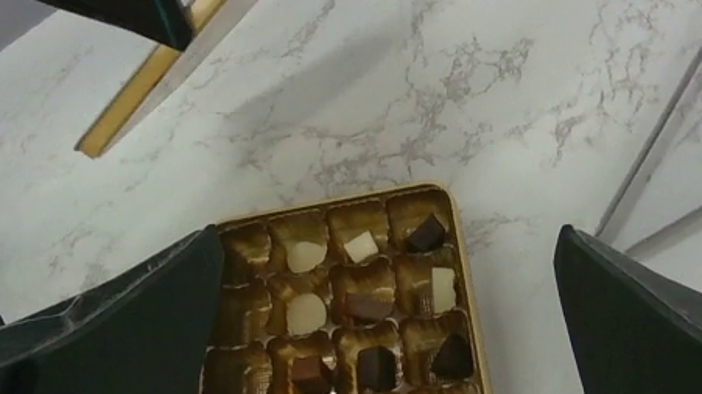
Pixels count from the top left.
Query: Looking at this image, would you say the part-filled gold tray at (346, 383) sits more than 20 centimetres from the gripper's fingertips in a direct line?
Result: yep
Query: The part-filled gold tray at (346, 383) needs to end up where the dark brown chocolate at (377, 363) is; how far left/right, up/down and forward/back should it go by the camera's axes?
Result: 2.0 centimetres to the right, then 1.4 centimetres up, then 0.2 centimetres back
